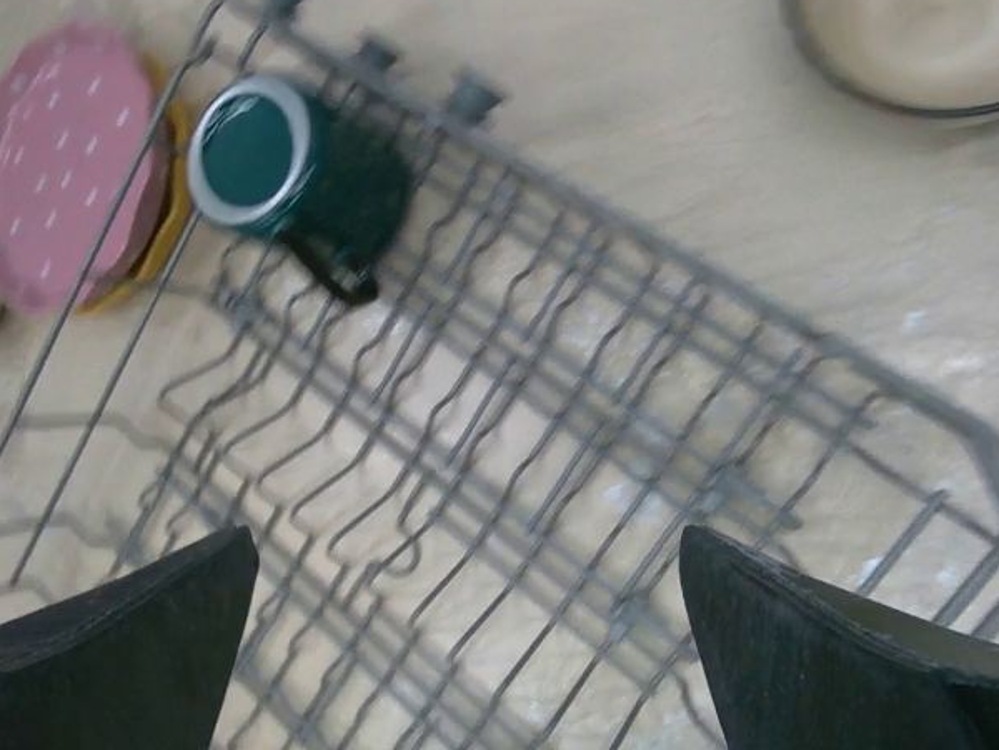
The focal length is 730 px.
Q: To line the gripper up with the dark teal mug along the image's horizontal axis, should it move left or right?
A: Left.
Q: In this image, should the gripper shift left or right to narrow the gap between itself and the yellow plate at (147, 270)?
A: Left.
Q: I'm trying to figure out the layout here. Is the small bowl at (949, 34) on the left or the right of the yellow plate at (147, 270) in the photo?
A: Right.
Q: If the small bowl at (949, 34) were pushed to the yellow plate at (147, 270), would it move closer to the viewer or farther from the viewer?
A: Farther.
Q: Toward the small bowl at (949, 34), does the yellow plate at (147, 270) need to move up or down in the image?
A: Up.
Q: is the small bowl at (949, 34) down or up from the dark teal mug in the photo? one word answer
A: Up.
